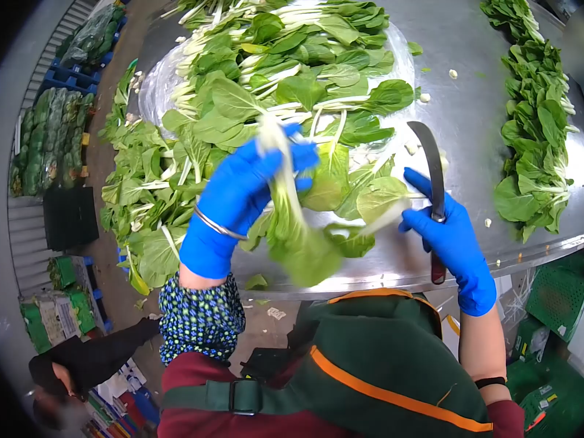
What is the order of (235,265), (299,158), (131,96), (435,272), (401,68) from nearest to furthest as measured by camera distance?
(299,158) < (435,272) < (401,68) < (235,265) < (131,96)

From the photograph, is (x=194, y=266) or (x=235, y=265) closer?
(x=194, y=266)

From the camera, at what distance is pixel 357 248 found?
1.312ft

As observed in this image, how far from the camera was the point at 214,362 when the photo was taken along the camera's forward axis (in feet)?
0.741

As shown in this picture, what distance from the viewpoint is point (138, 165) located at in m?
0.487

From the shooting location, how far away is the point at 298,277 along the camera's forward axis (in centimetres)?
28.4

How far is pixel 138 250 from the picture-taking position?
575mm

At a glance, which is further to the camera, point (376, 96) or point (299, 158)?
point (376, 96)

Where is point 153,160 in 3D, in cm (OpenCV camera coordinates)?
(-34.1, -14.0, 45.7)

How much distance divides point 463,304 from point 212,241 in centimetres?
30.0

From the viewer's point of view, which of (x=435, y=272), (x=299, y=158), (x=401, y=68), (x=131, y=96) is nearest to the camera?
(x=299, y=158)

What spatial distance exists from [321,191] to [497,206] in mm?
415

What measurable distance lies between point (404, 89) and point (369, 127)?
112 mm

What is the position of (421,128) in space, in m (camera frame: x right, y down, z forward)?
(0.118, -0.084, 0.169)

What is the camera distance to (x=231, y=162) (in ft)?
0.671

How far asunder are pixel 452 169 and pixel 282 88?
38.8 cm

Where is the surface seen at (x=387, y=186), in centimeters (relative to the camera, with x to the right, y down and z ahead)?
(18.0, -6.2, 39.7)

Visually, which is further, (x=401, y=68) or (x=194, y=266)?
(x=401, y=68)

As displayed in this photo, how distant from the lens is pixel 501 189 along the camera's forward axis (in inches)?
13.21

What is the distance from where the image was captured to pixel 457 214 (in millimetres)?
197

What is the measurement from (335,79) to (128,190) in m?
0.569

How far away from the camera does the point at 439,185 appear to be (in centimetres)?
19.0

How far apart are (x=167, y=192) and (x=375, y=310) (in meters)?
0.518
